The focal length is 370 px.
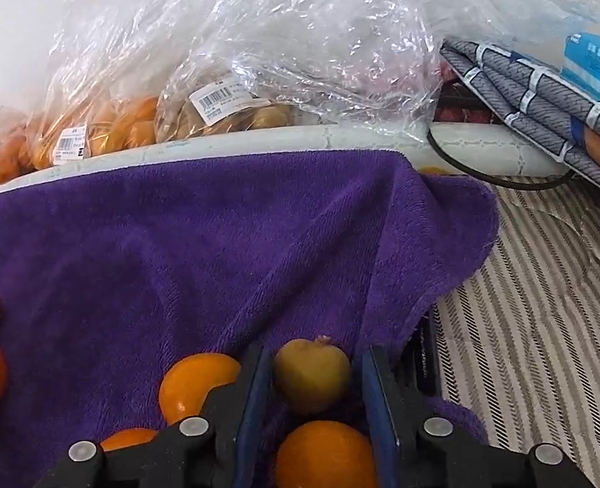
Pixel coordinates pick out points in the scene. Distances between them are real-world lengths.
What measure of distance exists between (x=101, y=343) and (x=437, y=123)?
0.761ft

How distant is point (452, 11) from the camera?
0.165 metres

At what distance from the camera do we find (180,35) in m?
0.279

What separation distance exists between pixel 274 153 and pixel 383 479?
0.164 m

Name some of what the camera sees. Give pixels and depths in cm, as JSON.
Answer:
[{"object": "small yellow-green fruit", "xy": [312, 375], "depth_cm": 10.9}, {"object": "purple towel", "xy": [164, 244], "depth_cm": 19.7}]

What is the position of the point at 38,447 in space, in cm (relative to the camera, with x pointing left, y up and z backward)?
(12.5, -9.3, -12.4)

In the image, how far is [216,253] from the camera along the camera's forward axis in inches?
7.34

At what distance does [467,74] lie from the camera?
0.215 metres

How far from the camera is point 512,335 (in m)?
0.143

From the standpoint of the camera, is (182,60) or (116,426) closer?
(116,426)

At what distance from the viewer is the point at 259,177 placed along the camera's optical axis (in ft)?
0.643

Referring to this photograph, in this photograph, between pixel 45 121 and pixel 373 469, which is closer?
pixel 373 469

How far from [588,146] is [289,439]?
204mm

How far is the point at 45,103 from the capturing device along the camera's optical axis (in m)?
0.326

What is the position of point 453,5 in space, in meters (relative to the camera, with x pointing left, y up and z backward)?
(-0.082, 0.132, -0.161)

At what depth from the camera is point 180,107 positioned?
10.40 inches

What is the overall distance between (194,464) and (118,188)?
0.629 ft

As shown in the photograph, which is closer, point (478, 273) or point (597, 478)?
point (597, 478)
